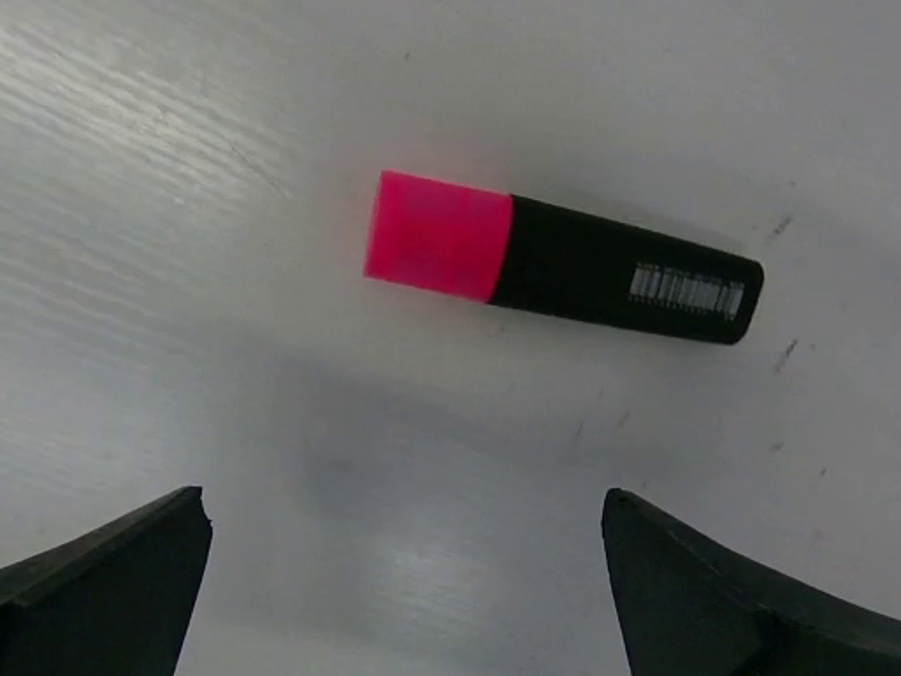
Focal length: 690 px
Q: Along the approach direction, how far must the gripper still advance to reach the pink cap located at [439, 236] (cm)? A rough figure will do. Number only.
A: 6
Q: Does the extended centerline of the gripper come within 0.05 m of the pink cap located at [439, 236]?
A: Yep.
